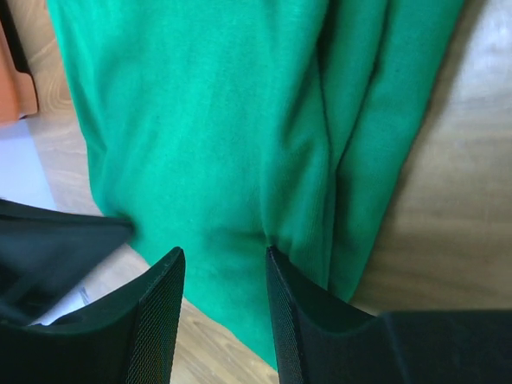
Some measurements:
What's the forward offset of the green cloth at (249,125) from the fingertips along the tool axis? Report lengths in cm.
Answer: 3.2 cm
Which side of the fingers is the green cloth at (249,125) on, and how far over? Report lengths in cm.
Answer: right by 1.1 cm
